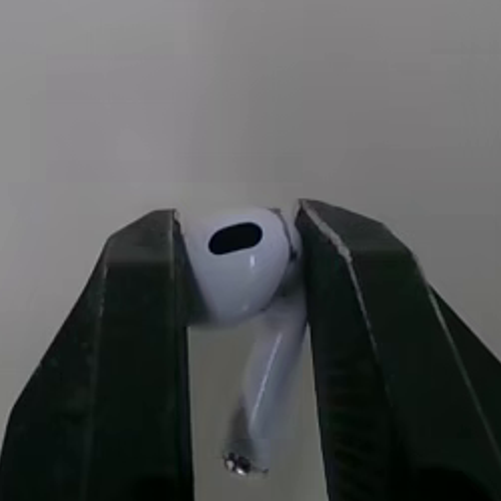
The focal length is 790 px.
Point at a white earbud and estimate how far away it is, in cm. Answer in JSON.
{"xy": [243, 251], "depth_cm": 9.0}
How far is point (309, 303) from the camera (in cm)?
9.1
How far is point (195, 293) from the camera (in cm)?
8.9
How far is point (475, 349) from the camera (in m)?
0.07
